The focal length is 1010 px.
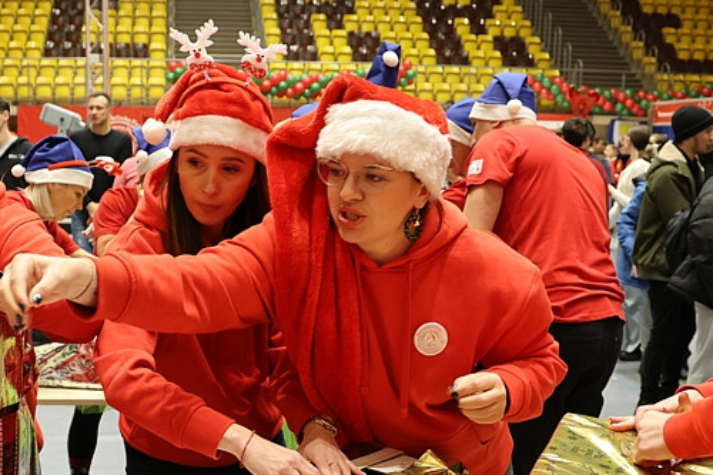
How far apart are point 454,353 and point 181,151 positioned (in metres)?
0.73

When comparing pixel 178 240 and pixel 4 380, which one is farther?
pixel 178 240

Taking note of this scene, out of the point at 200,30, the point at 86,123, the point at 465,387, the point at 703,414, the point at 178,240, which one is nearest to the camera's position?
the point at 703,414

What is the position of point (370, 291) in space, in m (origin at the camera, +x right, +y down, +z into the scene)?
(0.02, 0.10, 1.85)

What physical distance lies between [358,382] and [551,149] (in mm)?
1945

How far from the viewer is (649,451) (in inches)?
59.5

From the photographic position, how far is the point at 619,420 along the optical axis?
5.58 ft

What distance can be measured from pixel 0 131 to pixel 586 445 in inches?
189

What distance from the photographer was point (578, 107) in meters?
14.4

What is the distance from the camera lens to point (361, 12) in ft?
58.4

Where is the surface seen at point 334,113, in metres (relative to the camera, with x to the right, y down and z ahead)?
(-0.04, -0.22, 1.82)

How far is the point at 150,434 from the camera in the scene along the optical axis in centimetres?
210

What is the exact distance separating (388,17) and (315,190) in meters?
16.3

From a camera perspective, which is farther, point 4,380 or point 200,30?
point 200,30

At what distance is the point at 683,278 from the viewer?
5304 millimetres

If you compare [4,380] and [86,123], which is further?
[86,123]

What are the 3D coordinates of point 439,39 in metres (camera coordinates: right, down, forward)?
(1.37, -3.33, 17.51)

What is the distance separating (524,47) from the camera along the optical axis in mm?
17464

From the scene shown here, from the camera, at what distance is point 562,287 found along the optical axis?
11.4ft

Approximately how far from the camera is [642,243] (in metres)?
5.78

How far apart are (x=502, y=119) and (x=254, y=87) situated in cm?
196

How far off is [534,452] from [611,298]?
647 mm

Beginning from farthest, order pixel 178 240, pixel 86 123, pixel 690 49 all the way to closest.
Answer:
1. pixel 690 49
2. pixel 86 123
3. pixel 178 240
